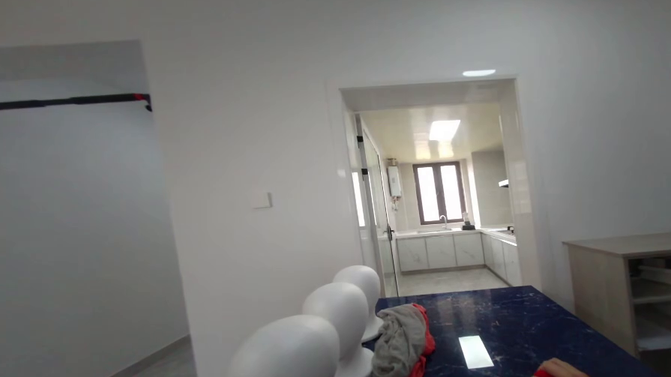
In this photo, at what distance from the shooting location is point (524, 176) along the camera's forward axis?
3.029 feet

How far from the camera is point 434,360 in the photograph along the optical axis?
516mm

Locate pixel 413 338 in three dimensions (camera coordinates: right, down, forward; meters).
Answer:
(0.198, 0.560, 0.576)

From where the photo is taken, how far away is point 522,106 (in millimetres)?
917

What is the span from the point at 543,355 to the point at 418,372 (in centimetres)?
33.1

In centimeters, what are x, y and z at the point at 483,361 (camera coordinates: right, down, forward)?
(176.5, 294.4, 226.1)

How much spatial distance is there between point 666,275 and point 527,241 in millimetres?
581

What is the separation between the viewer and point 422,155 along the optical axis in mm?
4230

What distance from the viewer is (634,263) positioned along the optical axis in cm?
69.1

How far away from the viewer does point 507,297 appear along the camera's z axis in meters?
0.758

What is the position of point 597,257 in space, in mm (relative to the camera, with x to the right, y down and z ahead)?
(1004, 347, 613)

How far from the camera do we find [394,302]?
1070 millimetres

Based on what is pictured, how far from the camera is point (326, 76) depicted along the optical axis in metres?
1.184

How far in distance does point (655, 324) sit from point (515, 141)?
1.306 m

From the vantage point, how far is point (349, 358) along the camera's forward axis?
1.752 ft

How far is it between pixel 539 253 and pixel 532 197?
0.391 m
